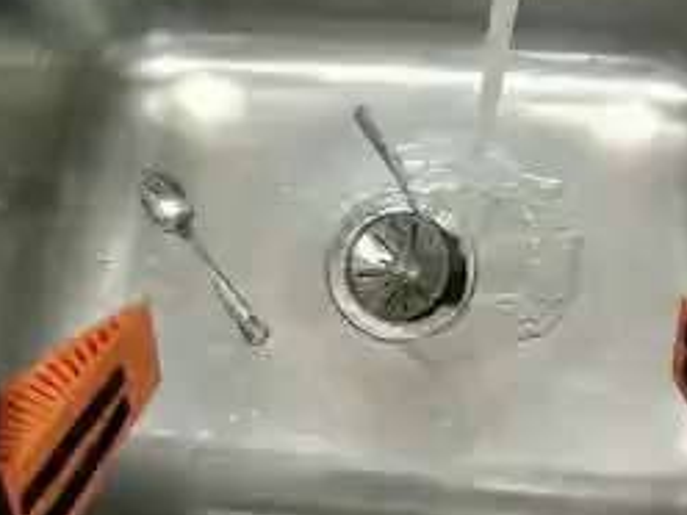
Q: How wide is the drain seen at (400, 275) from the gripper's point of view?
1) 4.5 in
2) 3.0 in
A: 1
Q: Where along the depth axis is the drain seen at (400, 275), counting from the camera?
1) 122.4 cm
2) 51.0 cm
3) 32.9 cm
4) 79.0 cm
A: 2
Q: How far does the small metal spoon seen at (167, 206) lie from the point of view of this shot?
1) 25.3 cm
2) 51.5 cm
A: 2
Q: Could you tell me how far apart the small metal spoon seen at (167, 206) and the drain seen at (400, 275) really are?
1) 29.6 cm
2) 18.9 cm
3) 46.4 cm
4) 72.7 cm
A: 2
